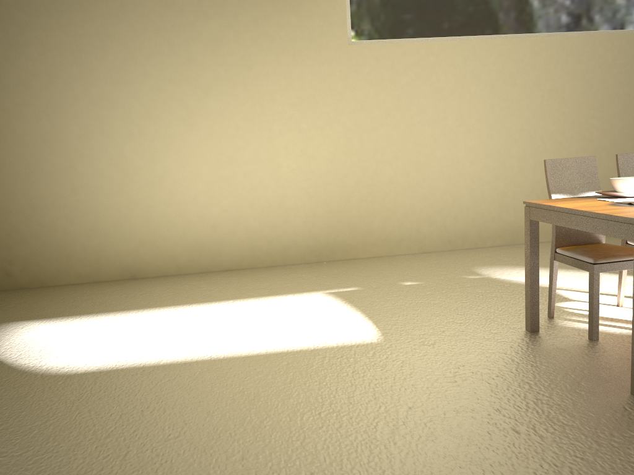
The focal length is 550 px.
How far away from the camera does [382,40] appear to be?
223 inches

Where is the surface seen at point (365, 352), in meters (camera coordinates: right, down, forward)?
(0.28, 0.66, 3.15)

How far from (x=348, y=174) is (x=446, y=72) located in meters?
1.47

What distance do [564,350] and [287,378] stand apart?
1511mm

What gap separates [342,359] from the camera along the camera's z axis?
3078mm

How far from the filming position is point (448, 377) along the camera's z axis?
8.99 ft

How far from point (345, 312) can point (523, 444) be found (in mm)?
1981

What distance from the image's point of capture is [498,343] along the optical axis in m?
3.16

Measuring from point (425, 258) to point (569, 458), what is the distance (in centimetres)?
376

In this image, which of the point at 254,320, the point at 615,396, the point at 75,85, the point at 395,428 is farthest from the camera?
the point at 75,85

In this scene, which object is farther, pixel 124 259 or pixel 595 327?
pixel 124 259

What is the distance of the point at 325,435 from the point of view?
89.0 inches

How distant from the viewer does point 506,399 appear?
247cm

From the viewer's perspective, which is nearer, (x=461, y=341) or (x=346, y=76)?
(x=461, y=341)

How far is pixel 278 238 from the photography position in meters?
5.73

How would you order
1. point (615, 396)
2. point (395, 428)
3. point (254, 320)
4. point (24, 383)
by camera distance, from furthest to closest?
point (254, 320) → point (24, 383) → point (615, 396) → point (395, 428)

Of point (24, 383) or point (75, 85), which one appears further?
point (75, 85)

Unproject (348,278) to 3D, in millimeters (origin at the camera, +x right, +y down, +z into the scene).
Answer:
(292, 372, 5033)

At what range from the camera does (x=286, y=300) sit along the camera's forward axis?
4.39 meters

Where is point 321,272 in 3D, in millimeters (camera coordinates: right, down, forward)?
(39, 340, 5344)

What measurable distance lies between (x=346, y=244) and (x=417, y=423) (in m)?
3.60

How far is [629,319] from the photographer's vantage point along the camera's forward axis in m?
3.42

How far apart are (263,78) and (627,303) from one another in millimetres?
3771
